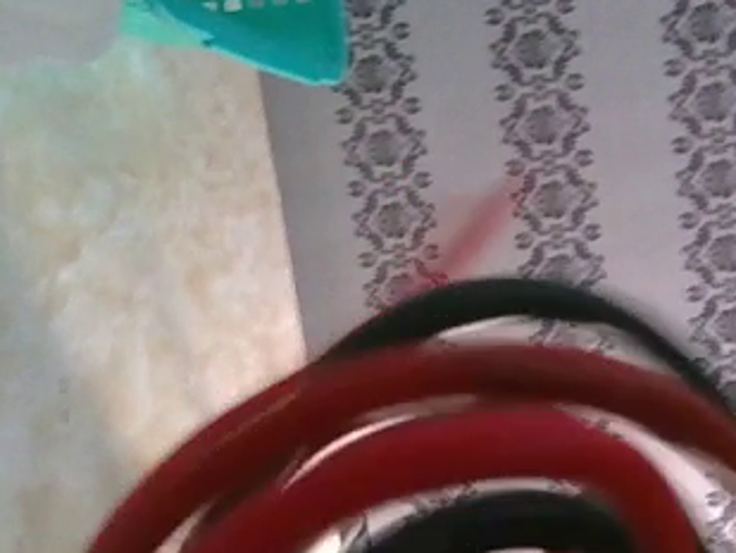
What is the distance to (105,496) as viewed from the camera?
45.9 centimetres

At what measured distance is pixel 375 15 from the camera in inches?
30.25

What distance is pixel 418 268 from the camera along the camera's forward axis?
0.793 metres

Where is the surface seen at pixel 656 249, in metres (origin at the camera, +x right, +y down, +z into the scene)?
(0.233, -0.022, 0.741)

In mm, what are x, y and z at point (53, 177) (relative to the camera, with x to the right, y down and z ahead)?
(-144, -45, 454)

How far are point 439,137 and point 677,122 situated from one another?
19.0cm

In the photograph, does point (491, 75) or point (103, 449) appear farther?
point (491, 75)

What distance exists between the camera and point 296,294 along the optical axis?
822 millimetres

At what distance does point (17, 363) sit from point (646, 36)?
524mm

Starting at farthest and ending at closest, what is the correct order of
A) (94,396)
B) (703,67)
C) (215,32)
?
(703,67), (94,396), (215,32)

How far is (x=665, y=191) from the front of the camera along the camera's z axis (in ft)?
2.400

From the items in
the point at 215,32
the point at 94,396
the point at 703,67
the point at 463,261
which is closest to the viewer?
the point at 215,32

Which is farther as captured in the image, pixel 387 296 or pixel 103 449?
pixel 387 296

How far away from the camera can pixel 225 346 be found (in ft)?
2.001

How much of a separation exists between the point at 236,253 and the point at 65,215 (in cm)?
19.8

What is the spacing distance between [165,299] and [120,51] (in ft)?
0.448

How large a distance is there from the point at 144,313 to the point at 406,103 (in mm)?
338

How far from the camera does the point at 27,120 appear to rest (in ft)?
1.449

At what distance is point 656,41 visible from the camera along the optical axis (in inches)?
28.19

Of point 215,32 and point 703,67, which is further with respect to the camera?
point 703,67

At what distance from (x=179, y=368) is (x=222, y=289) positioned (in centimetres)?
8.2

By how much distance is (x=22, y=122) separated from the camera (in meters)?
0.437

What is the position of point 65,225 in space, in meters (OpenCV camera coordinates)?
(-0.141, -0.024, 0.459)
